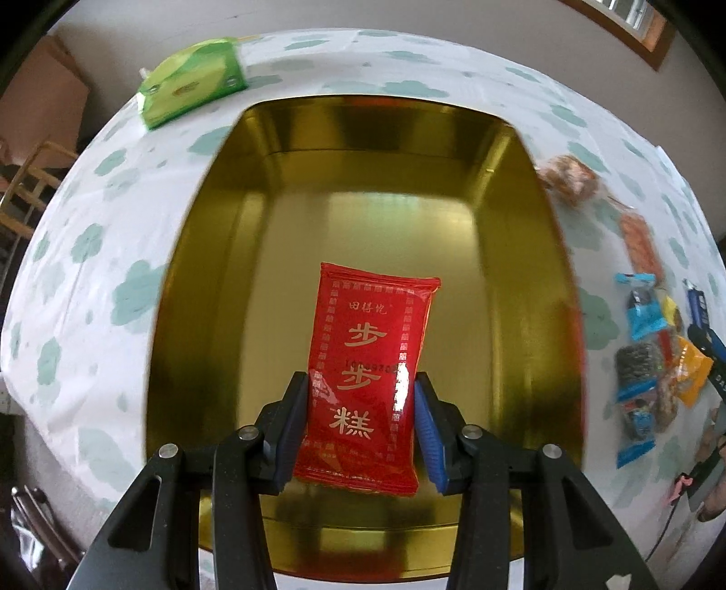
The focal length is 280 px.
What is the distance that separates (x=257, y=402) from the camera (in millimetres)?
130

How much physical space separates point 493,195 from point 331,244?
11.7 centimetres

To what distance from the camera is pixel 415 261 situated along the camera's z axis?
15.5 cm

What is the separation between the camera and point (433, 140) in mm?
164

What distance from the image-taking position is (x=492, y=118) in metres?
0.134

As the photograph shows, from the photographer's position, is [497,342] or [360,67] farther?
[360,67]

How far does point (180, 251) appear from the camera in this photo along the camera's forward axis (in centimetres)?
10.2

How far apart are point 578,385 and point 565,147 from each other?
272 millimetres

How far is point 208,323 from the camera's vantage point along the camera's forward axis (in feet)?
0.429

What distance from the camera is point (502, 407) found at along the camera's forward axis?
12.9 cm

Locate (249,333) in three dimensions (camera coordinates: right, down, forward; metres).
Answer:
(-0.060, 0.014, 0.141)

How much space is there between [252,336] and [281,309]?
0.021 meters

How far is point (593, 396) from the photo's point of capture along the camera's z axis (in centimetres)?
12.9

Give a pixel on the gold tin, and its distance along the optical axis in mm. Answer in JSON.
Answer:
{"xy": [217, 254], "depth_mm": 137}

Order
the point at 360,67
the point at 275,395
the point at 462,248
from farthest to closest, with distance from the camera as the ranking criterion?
1. the point at 360,67
2. the point at 462,248
3. the point at 275,395

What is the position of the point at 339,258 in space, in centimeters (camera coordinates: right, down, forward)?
(-1.2, -2.8, 15.5)

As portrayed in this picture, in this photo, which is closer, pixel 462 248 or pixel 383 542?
pixel 383 542

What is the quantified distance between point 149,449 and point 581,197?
314mm
